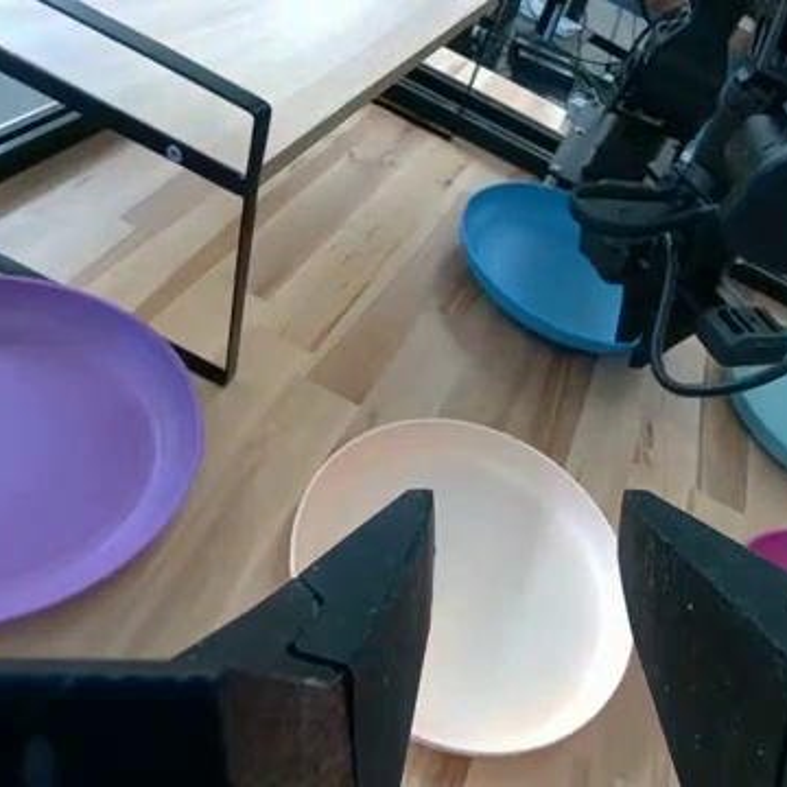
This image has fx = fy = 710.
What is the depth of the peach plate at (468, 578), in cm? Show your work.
Real size ≈ 18.9 cm
Edge pixels: (366, 433), (583, 727)
Size in the image = √((583 − 366)² + (727 − 433)²) = 365 px
Distance = focal length × real size / size in the image = 710 × 18.9 / 365 = 36.8 cm
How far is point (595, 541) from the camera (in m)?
0.417
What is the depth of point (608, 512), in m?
0.451
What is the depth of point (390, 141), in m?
0.660
